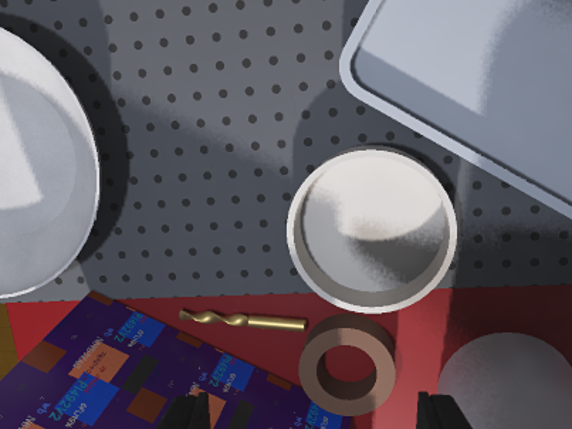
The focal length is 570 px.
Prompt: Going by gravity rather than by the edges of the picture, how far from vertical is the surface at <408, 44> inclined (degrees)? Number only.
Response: 90

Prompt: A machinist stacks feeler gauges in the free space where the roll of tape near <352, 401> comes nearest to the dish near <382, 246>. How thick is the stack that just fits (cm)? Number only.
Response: 1.2

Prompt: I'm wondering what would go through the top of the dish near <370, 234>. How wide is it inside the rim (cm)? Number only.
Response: 7.5

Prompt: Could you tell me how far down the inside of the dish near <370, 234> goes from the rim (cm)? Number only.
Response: 2.0

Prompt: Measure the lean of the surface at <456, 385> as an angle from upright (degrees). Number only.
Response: 0

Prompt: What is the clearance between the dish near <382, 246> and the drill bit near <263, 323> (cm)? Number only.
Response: 2.5

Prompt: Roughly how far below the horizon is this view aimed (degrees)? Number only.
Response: 73

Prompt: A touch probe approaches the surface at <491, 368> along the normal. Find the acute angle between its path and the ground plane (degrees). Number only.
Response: 0

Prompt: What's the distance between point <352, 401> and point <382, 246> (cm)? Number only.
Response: 8.4

